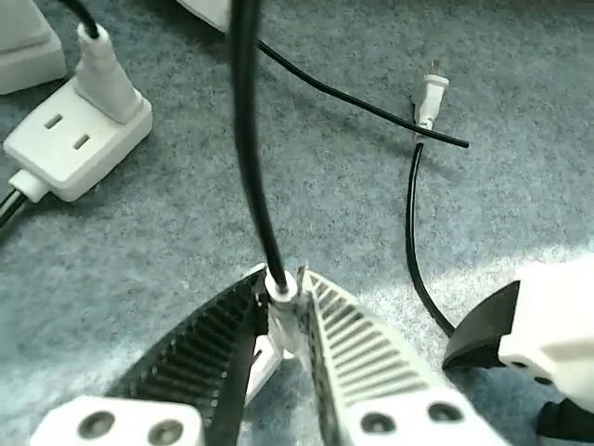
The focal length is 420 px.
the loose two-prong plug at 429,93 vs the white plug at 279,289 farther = the loose two-prong plug
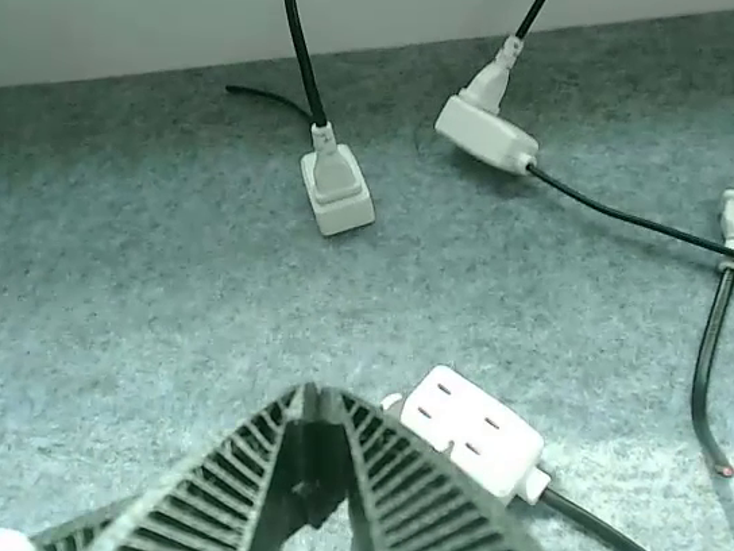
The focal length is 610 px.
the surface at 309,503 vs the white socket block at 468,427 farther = the white socket block at 468,427
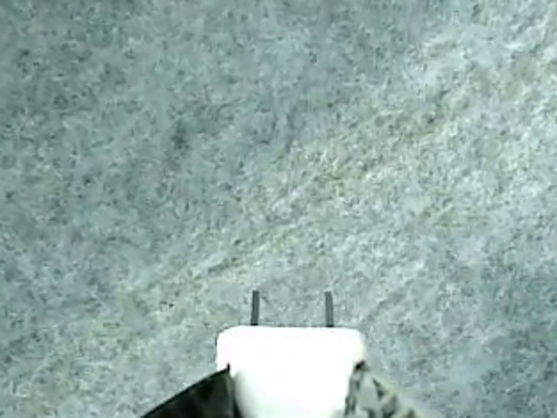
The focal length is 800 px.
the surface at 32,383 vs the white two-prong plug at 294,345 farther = the surface at 32,383
